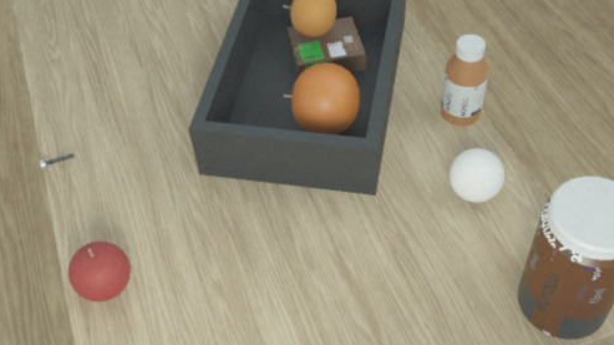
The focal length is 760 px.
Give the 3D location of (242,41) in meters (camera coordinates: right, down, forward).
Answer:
(-0.079, -0.159, 0.920)

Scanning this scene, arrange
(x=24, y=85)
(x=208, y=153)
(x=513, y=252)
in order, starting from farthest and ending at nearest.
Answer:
(x=24, y=85), (x=208, y=153), (x=513, y=252)

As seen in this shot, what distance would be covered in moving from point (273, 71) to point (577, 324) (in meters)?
0.48

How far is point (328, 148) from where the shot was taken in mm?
780

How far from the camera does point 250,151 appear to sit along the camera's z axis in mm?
806

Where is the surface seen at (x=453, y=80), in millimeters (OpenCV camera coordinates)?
(162, -102, 838)

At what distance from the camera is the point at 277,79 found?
0.95m

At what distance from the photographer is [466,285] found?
2.451 feet

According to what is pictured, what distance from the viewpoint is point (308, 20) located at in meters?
0.91

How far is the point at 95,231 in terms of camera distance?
81.1cm

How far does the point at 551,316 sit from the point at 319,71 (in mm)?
350

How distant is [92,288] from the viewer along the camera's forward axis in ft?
2.35

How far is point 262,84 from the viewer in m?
0.94

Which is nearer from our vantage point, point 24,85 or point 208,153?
point 208,153

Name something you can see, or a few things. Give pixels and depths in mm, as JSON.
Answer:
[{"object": "box", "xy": [328, 47], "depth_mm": 937}, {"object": "ball", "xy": [477, 174], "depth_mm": 772}, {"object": "bottle", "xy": [465, 82], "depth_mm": 832}, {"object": "jar", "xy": [580, 257], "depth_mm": 609}]

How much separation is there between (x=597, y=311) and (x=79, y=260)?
47.7 cm

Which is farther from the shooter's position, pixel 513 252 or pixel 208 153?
pixel 208 153

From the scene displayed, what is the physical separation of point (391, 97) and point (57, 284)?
3.787ft
